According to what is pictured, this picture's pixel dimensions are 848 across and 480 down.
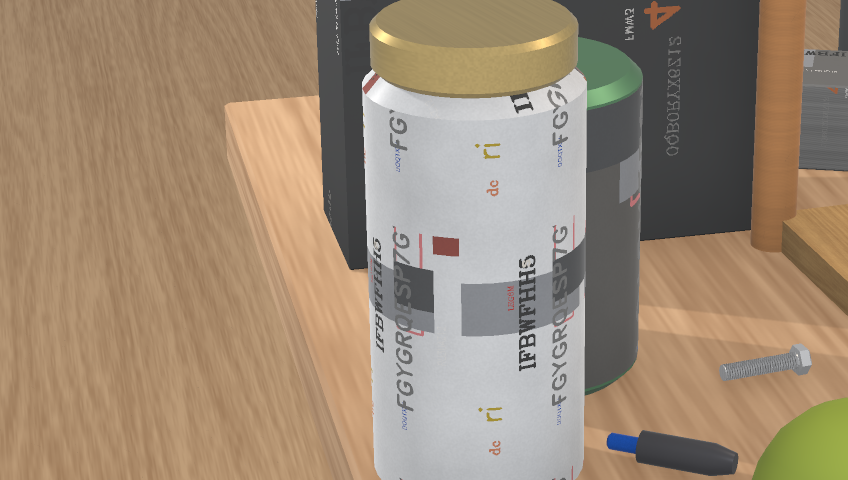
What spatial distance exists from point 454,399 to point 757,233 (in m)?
0.246

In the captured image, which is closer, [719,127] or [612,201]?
[612,201]

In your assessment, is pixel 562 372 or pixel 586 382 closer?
pixel 562 372

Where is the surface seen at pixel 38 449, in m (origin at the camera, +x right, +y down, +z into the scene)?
(-0.438, 0.238, 2.581)

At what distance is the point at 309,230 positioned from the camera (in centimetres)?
91.6

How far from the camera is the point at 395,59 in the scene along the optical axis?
0.650 m

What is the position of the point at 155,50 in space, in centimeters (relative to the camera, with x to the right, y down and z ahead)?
(-46.3, -32.7, 391.9)

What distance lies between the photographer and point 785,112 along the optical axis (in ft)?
2.834

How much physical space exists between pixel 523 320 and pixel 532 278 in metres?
0.013

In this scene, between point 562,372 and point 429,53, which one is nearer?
point 429,53

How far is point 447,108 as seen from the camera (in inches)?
25.44

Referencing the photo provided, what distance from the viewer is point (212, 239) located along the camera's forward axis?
3138mm

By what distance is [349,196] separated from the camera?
2.841 feet

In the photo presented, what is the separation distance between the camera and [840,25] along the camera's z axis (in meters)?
1.033

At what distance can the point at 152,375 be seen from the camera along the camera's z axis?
275.0cm

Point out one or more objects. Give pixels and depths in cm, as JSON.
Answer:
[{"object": "bolt", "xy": [769, 364], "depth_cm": 78.2}, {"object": "jar", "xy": [476, 240], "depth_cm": 65.8}]

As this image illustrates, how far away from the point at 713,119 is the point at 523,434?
24.0 centimetres

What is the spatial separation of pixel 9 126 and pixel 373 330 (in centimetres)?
295.9
